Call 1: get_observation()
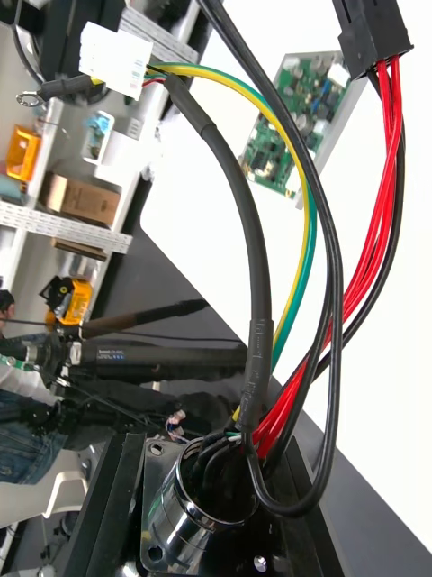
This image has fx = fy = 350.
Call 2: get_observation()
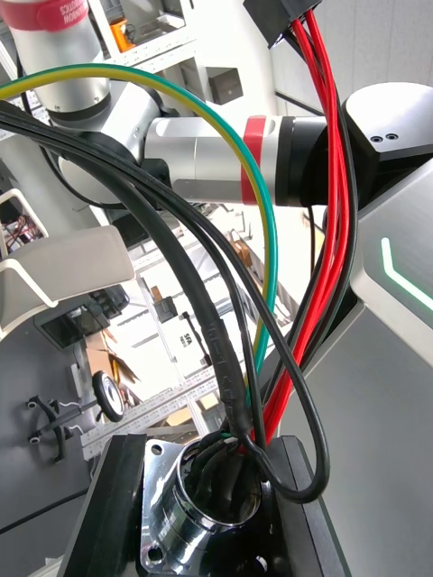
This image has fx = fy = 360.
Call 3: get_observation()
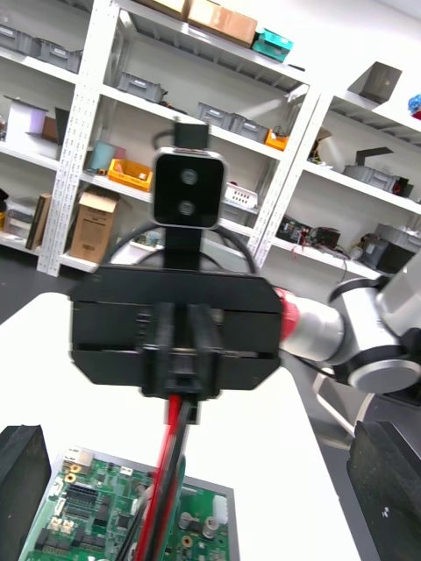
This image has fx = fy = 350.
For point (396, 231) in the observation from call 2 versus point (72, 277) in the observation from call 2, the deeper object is point (72, 277) in the observation from call 2.
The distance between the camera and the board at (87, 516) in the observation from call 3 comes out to 29.8 cm.
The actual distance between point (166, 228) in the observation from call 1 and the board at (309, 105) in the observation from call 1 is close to 60.9 cm.
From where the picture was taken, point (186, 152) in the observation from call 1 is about 101.3 cm away.
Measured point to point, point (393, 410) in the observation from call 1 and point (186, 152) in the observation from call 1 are 84.1 cm apart.
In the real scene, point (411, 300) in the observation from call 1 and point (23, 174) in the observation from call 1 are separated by 236.4 cm, point to point.
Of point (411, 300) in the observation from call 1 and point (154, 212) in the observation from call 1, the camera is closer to point (411, 300) in the observation from call 1.
